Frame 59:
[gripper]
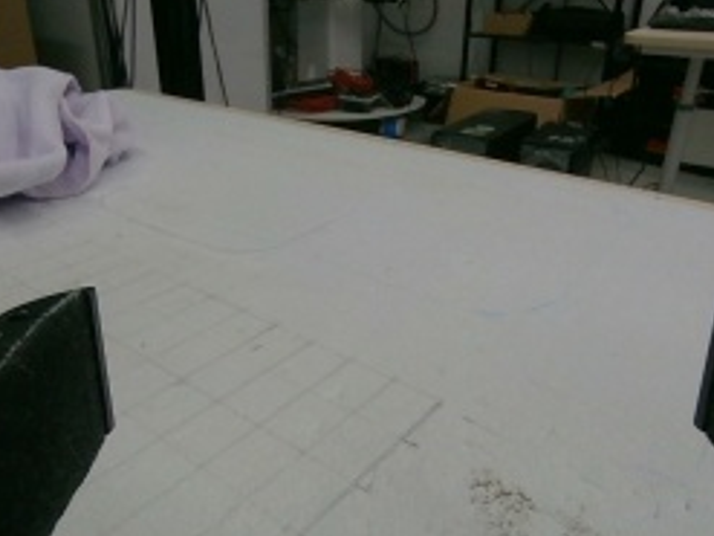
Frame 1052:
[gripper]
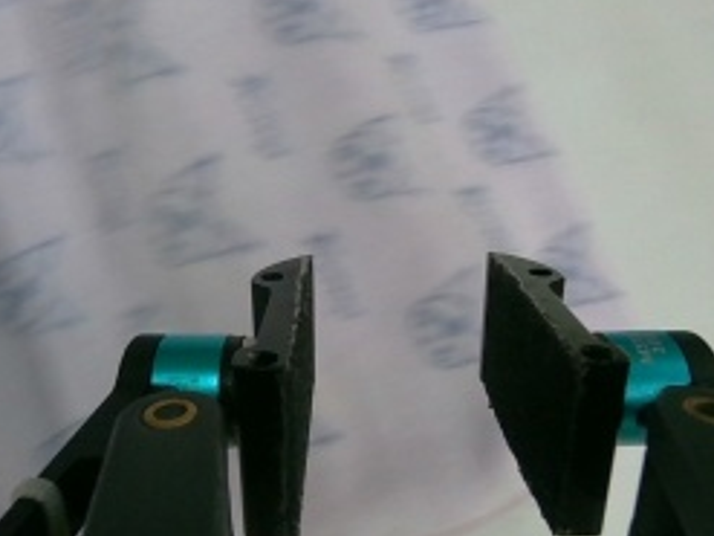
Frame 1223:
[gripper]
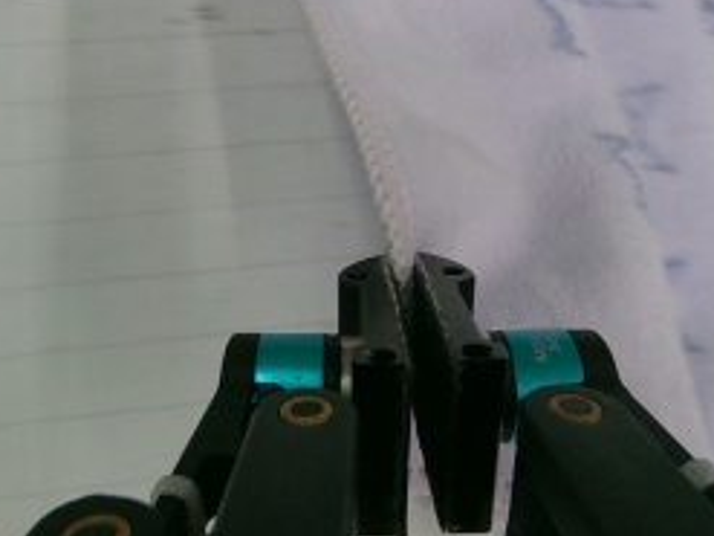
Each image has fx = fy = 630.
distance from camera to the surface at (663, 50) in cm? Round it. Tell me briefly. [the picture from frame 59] About 136 cm from the camera.
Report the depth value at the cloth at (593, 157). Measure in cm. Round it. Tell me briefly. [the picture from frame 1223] 21 cm from the camera.
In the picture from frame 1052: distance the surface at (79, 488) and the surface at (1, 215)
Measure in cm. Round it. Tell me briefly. Estimated: 13 cm.
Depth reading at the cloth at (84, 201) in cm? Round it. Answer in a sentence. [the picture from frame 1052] The camera is 18 cm from the cloth at (84, 201).
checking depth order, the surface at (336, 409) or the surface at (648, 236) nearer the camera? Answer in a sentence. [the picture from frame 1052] That's the surface at (336, 409).
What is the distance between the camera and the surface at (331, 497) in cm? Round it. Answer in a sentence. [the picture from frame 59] It's roughly 17 cm from the lens.
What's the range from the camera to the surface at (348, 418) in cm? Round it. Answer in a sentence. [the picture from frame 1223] It's roughly 7 cm from the lens.
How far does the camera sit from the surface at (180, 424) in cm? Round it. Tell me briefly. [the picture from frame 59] Looks like 20 cm.
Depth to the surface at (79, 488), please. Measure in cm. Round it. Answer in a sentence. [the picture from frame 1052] It's 7 cm away.
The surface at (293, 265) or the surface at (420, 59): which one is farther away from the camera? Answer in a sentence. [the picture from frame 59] I think the surface at (420, 59).
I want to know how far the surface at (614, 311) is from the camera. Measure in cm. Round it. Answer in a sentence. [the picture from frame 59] The depth is 27 cm.
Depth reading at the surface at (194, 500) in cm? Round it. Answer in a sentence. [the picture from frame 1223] I'd say 7 cm.
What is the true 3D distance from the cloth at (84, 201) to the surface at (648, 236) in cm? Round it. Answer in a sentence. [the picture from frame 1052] I get 20 cm.
